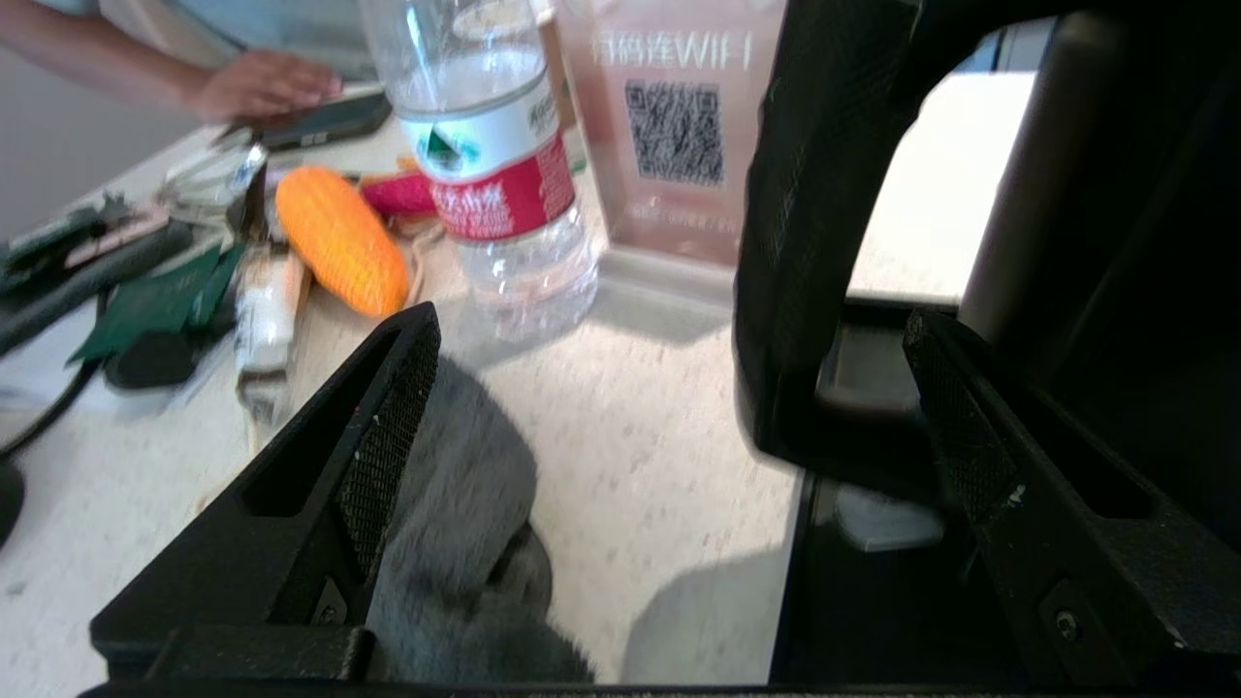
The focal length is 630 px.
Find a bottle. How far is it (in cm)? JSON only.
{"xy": [454, 47], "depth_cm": 21.9}
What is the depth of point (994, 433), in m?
0.09
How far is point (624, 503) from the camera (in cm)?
23.7
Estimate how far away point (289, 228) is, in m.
0.37
